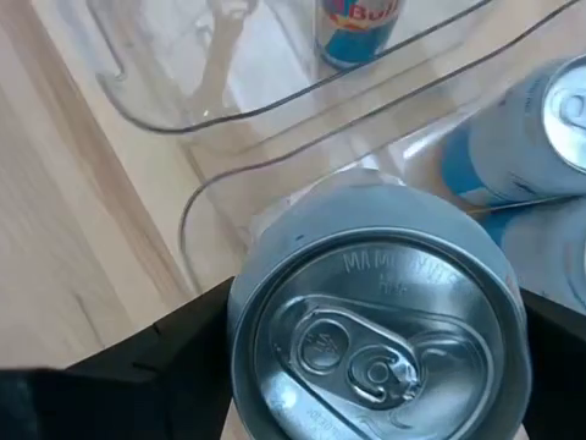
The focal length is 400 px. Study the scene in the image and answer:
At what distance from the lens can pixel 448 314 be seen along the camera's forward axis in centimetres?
6.9

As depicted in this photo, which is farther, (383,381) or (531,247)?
(531,247)

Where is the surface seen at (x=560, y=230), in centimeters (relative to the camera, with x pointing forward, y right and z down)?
(17.6, 12.8, 0.5)

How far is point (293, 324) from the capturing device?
0.071m

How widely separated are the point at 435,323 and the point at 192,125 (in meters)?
0.264

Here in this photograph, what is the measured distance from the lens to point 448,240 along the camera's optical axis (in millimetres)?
69

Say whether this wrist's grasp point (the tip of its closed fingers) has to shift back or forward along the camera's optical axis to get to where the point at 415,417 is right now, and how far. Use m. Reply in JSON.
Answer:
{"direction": "back", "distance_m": 0.037}

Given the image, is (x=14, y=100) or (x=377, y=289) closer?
(x=377, y=289)

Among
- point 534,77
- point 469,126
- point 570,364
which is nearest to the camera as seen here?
point 570,364

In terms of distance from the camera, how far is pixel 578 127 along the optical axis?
0.538 feet

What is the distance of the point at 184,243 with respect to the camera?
293mm

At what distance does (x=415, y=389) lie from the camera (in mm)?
69

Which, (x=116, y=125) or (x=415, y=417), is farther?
(x=116, y=125)

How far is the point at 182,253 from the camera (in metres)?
0.292

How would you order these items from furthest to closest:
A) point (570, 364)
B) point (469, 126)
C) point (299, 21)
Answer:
1. point (299, 21)
2. point (469, 126)
3. point (570, 364)

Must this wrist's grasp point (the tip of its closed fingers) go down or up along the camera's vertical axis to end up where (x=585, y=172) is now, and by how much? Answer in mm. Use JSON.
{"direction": "up", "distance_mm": 40}

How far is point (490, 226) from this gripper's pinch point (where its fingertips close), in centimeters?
17.5

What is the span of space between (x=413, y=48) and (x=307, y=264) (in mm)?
277

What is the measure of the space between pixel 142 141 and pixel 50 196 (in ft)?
0.247

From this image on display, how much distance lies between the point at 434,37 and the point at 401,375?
0.961 ft

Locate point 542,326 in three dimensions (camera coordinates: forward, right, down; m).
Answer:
(0.075, 0.051, 0.022)

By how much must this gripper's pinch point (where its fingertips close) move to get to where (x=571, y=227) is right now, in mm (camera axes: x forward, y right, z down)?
(64, 109, -16)

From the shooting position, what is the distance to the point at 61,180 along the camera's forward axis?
0.982ft

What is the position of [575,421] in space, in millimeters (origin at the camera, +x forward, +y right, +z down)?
(66, 51, 36)

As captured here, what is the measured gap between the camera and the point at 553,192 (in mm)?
183

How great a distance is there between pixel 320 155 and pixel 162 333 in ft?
0.763

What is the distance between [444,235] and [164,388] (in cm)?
5.3
